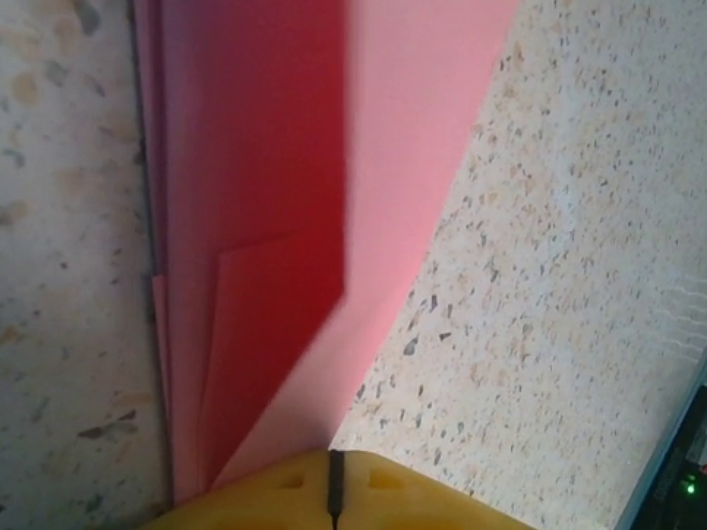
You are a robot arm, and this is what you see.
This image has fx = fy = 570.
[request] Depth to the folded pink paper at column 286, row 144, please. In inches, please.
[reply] ~2.6 in
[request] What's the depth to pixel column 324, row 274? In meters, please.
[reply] ~0.073 m
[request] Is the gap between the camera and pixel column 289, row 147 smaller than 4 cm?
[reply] no
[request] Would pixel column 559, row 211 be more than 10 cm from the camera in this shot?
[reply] yes
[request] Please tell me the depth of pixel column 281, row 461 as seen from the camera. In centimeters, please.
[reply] ~8.3 cm
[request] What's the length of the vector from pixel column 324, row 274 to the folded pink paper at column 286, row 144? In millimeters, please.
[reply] ~17 mm
